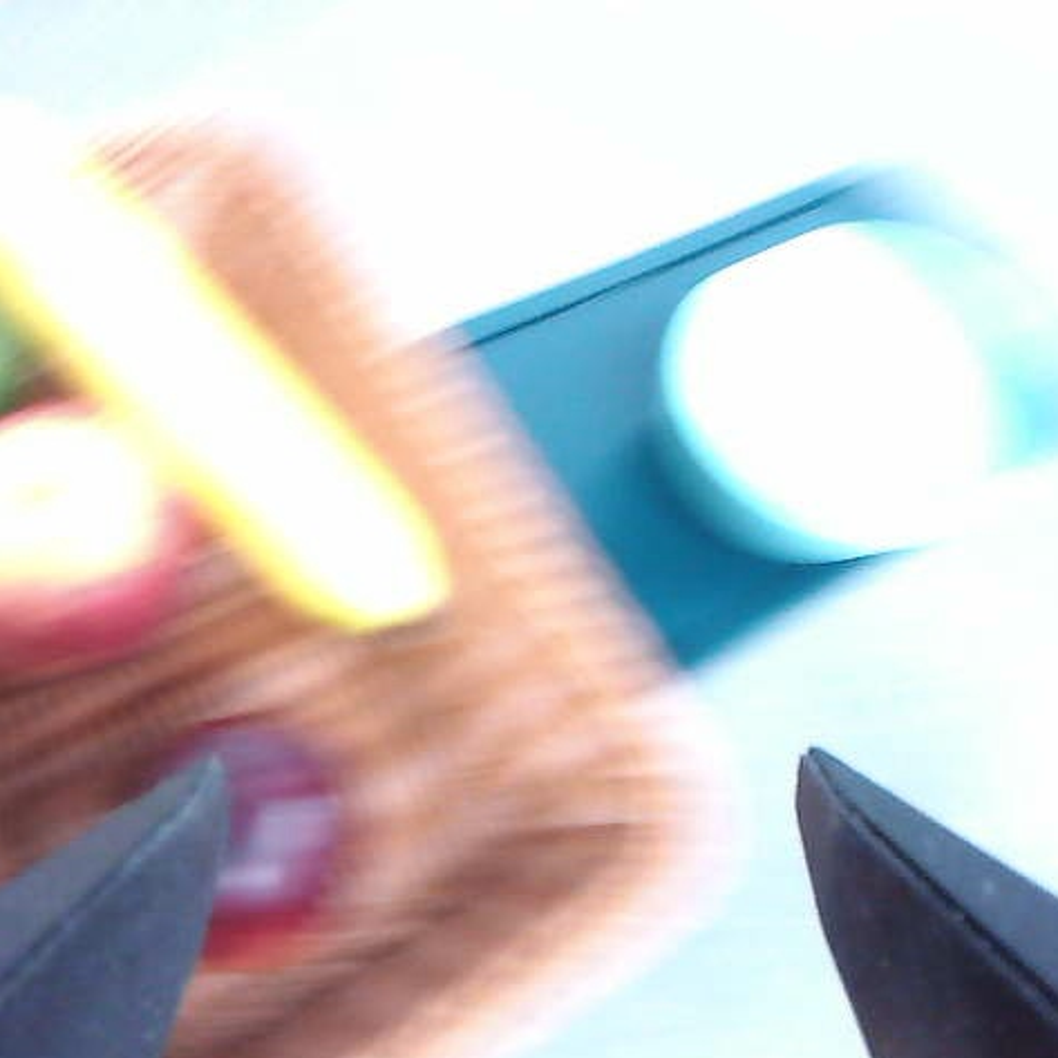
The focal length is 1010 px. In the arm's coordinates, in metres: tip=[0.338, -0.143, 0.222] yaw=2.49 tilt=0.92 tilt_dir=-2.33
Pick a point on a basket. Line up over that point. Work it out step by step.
Basket: at (506, 737)
Spot straight below the gripper: (433, 978)
Error right in the picture ≈ 0.021 m
Error up in the picture ≈ 0.073 m
Picture right, in the arm's axes = (cos(yaw), sin(yaw)) = (cos(2.49), sin(2.49)) = (-0.795, 0.606)
Picture up, in the arm's axes = (-sin(yaw), cos(yaw)) = (-0.606, -0.795)
Move = error right * picture right + error up * picture up = 0.021 * (-0.795, 0.606) + 0.073 * (-0.606, -0.795) = (-0.061, -0.045) m
New position = tip + move = (0.338, -0.143) + (-0.061, -0.045) = (0.277, -0.188) m
Length of the move = sqrt((-0.061)^2 + (-0.045)^2) = 0.076 m
Lined up already (within 0.02 m)? 0.076 >= 0.02, so no
